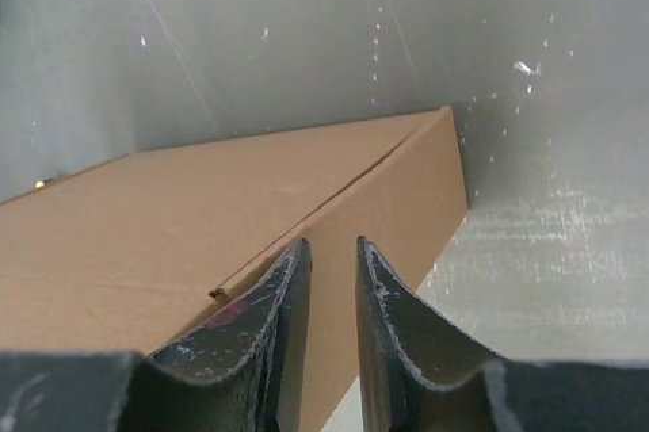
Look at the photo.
Tell me the distance from the camera to the cardboard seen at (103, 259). Answer in inches. Answer: 7.3 in
Where does the cardboard sit, left or right, with respect to the gripper? Answer: Left
